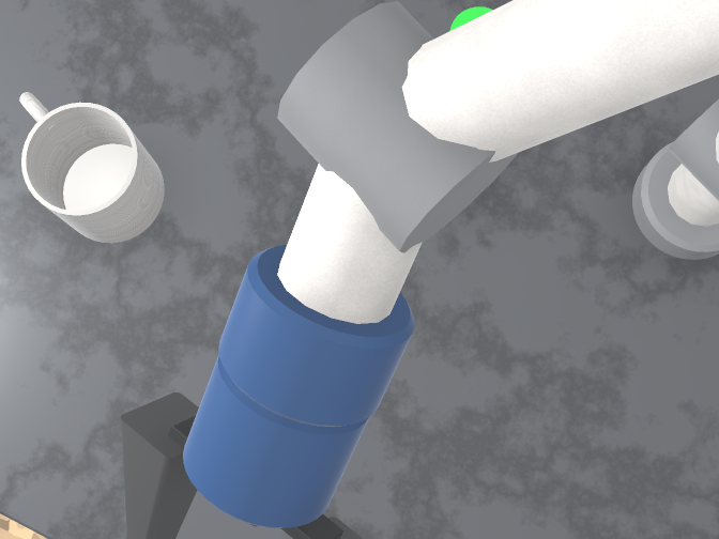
the mug at pixel (91,170) camera distance: 78.6 cm.
the spot at pixel (155,196) behind the spot at pixel (345,59) (depth): 39.1 cm.
less depth (the spot at pixel (236,305) vs the spot at pixel (94,200)): The spot at pixel (236,305).
Euclidean the spot at pixel (98,336)–the mug at pixel (91,170): 11.9 cm.
the spot at pixel (94,200) to the spot at pixel (136,147) straight line: 9.7 cm.
the spot at pixel (98,336) range from camera: 76.9 cm.
the spot at pixel (155,196) → the spot at pixel (236,305) length: 35.8 cm.
